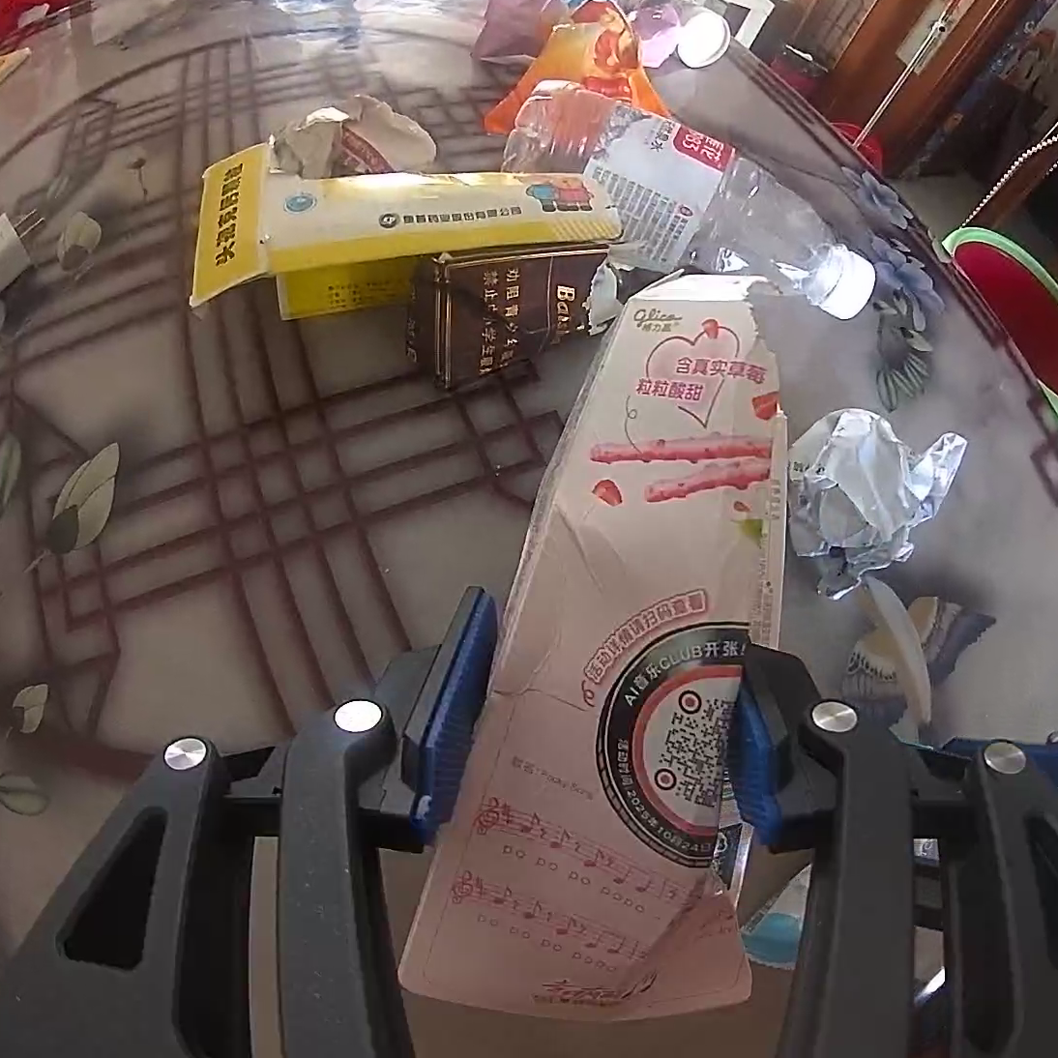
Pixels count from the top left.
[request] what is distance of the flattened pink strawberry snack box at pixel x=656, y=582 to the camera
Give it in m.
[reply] That's 0.091 m.
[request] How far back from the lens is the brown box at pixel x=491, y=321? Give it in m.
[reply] Close to 0.187 m.
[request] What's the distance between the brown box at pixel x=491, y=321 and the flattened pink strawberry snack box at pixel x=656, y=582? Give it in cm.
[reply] They're about 12.3 cm apart.
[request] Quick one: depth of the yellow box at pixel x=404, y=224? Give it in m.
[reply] Roughly 0.165 m.
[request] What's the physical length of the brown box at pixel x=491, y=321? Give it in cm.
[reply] Around 6.1 cm, longest side.
